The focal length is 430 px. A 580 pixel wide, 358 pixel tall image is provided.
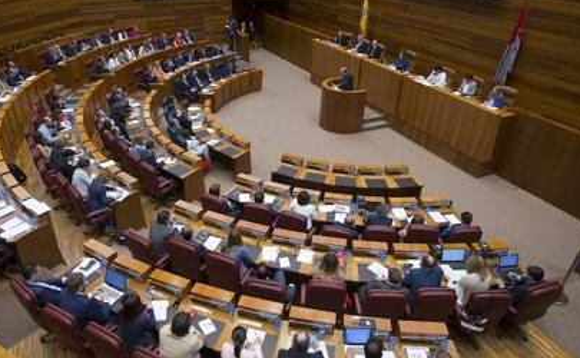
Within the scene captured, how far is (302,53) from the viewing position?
47.8 ft

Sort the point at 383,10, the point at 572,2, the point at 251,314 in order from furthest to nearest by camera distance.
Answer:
the point at 383,10, the point at 572,2, the point at 251,314

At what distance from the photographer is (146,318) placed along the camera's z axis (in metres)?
3.56

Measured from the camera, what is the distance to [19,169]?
6441 millimetres

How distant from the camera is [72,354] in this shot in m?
4.07

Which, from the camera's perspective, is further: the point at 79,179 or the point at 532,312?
the point at 79,179

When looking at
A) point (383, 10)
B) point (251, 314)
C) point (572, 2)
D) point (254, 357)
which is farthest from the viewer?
point (383, 10)

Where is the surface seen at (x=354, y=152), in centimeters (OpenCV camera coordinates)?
(135, -57, 925)

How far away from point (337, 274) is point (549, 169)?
5309mm

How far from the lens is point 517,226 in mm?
7199

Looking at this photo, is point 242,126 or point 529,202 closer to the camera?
point 529,202

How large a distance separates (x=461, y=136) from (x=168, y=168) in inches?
226

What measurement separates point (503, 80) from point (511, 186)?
7.39ft

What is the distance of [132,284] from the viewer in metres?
4.20

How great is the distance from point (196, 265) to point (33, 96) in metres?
7.09

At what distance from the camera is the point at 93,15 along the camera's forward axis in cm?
1365

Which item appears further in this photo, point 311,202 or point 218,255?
point 311,202

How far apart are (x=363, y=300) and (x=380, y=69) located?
24.6ft

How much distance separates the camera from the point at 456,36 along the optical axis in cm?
1029

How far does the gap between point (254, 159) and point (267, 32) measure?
9.69m

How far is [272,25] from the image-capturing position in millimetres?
16140

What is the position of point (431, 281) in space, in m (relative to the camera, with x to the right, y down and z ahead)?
(1.42, 1.04, 4.47)

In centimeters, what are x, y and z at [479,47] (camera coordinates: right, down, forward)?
(414, -290, 979)
